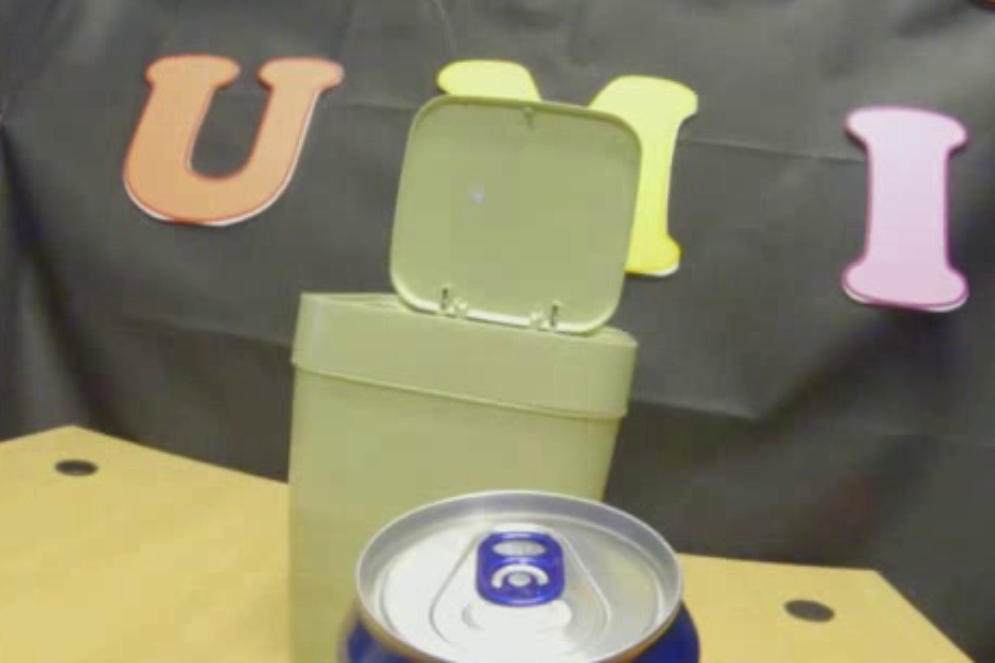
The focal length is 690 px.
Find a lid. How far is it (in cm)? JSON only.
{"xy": [513, 194], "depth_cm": 54.7}
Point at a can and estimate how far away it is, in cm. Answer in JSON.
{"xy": [513, 646], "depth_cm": 9.5}
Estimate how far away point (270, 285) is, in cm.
88.4
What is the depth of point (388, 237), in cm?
89.4
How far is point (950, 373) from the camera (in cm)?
76.0
